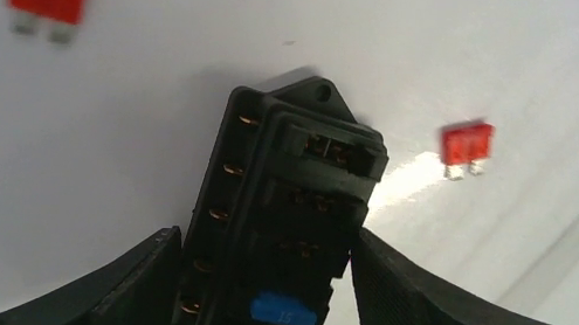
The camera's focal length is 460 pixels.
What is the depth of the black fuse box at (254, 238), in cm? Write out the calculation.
Actual span ≈ 4.8 cm
Opposite edges: (191, 218), (345, 267)
Span in pixels = √((345 − 191)² + (267 − 218)²) = 162 px
Distance = focal length × actual span ÷ span in pixels = 460 × 4.8 ÷ 162 = 13.6 cm
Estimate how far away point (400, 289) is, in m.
0.097
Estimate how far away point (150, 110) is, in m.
0.140
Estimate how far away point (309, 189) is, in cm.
13.1
